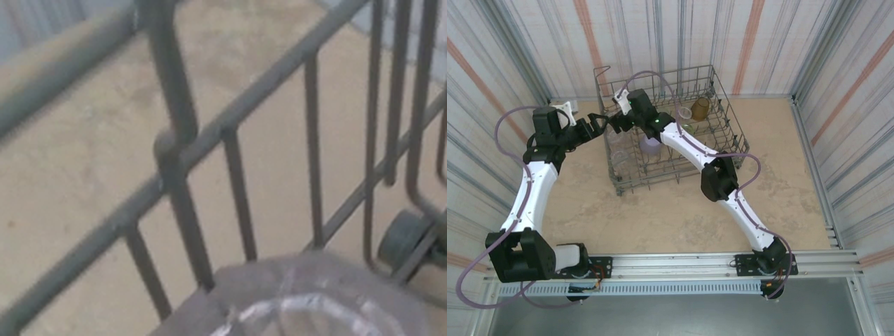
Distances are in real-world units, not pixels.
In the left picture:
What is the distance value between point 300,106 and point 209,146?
249 mm

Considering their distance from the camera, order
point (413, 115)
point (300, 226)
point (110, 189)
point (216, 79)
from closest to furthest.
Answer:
point (413, 115) < point (300, 226) < point (110, 189) < point (216, 79)

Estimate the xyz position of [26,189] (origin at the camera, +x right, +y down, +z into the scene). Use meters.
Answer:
(-0.102, 0.012, 0.368)

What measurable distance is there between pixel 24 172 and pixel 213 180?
0.103m

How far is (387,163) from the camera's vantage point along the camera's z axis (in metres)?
0.229

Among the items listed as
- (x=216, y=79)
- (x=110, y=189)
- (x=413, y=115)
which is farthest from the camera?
(x=216, y=79)

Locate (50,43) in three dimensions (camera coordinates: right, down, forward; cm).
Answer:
(-10.8, -7.8, 45.1)

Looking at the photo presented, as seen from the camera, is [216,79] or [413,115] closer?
[413,115]

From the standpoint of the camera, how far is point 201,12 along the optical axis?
0.455 meters

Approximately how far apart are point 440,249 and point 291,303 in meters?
0.142

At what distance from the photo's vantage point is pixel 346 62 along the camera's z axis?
0.405 meters

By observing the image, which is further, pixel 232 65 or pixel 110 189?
pixel 232 65

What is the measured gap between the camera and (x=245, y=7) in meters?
0.452

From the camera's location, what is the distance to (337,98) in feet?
1.261

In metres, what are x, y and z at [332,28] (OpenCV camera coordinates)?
(0.026, -0.033, 0.161)

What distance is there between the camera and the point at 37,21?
509 mm

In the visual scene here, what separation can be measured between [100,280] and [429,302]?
0.152 metres

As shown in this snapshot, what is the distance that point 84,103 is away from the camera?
0.408 metres

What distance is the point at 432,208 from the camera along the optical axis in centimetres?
26.3

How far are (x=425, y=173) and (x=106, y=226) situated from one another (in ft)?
0.800

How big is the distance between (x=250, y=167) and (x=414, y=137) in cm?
13.4

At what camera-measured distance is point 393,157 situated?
0.227 metres
